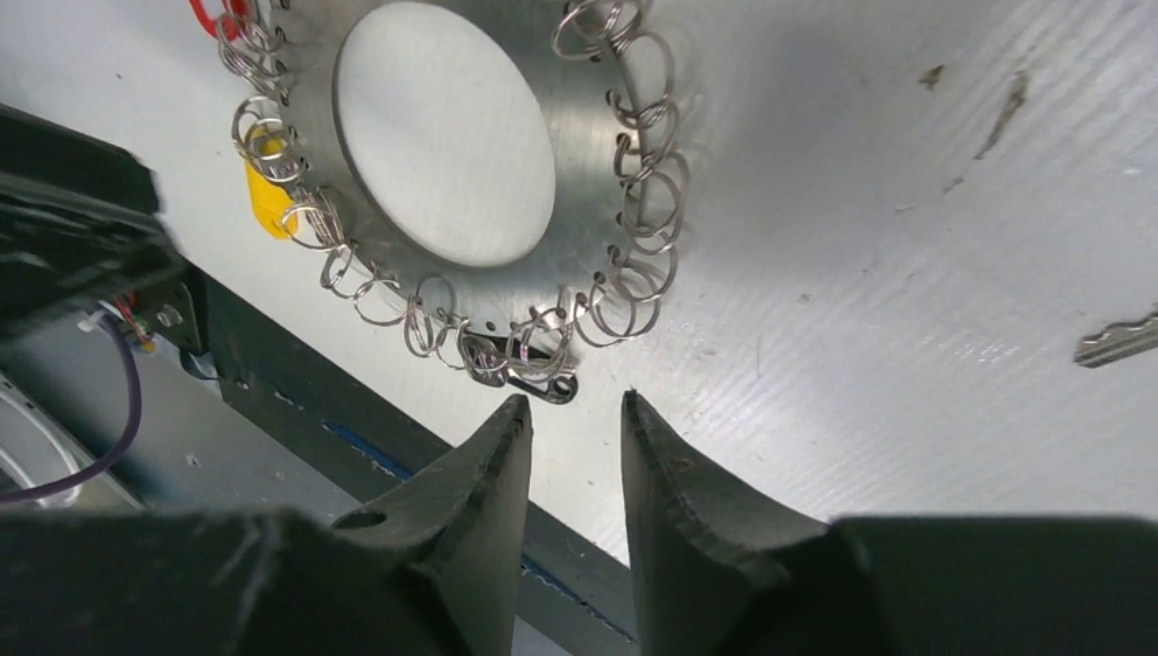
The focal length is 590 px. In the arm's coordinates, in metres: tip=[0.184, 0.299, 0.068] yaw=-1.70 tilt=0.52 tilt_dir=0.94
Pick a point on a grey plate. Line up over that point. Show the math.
Grey plate: pixel (488, 294)
Where the gripper would land: (651, 301)
Error right in the picture ≈ -0.064 m
Error up in the picture ≈ -0.015 m
Picture right, in the arm's axes = (cos(yaw), sin(yaw)) = (cos(-1.70), sin(-1.70)) = (-0.129, -0.992)
Picture up, in the arm's axes = (-sin(yaw), cos(yaw)) = (0.992, -0.129)
Move = error right × picture right + error up × picture up = -0.064 × (-0.129, -0.992) + (-0.015) × (0.992, -0.129) = (-0.007, 0.065) m
Goal = tip + move = (0.184, 0.299) + (-0.007, 0.065) = (0.177, 0.364) m
Distance to move = √((-0.007)² + 0.065²) = 0.065 m
Lined up before the move (within 0.02 m)? 0.065 ≥ 0.02, so no
